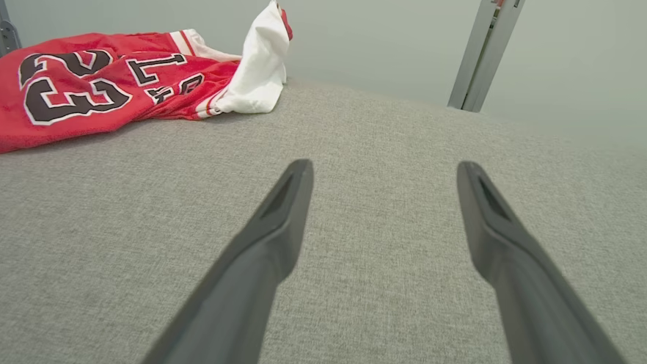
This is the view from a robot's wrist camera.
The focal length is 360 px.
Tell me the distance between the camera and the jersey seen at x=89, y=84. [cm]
About 32.3 cm.
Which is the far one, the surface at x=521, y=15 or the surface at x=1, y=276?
The surface at x=521, y=15.
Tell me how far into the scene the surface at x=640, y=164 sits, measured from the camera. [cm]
About 38.1 cm.
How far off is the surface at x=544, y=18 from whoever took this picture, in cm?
About 60.0 cm.
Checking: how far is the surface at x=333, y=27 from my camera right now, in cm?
About 69.1 cm.
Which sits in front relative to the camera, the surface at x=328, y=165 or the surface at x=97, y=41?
The surface at x=328, y=165.
